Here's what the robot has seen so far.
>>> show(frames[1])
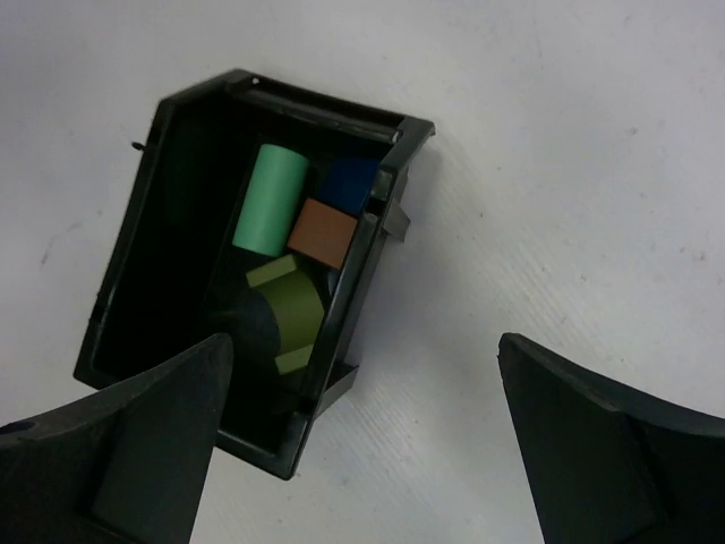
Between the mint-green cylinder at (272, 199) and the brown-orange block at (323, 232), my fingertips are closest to the brown-orange block.
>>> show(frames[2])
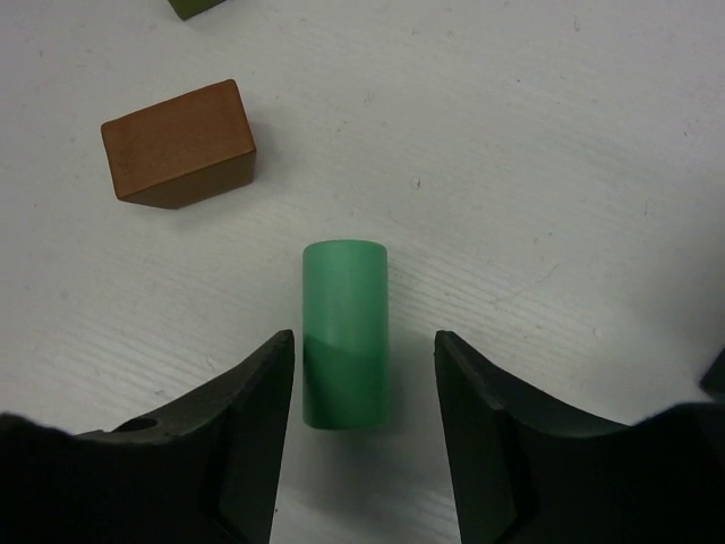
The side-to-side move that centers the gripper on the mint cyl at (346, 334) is 0.006 meters to the left.
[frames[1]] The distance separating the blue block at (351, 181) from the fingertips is 0.126 meters.
